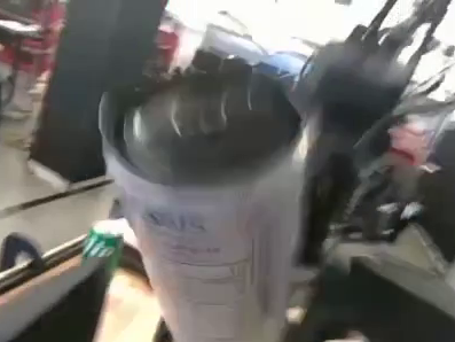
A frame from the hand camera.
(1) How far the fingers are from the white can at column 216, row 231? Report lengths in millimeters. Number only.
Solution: 14
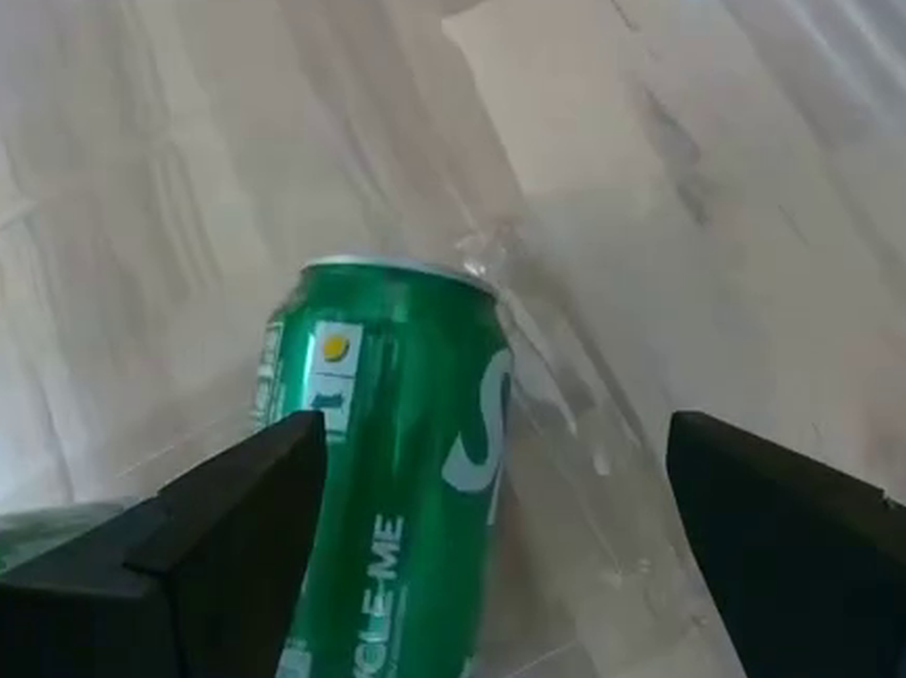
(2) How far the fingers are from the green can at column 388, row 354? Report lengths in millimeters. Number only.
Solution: 29
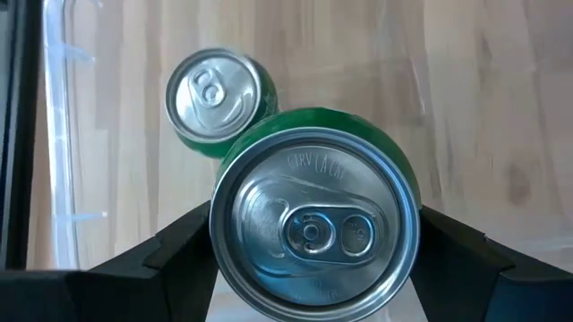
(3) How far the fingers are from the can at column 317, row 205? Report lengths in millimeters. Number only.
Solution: 25
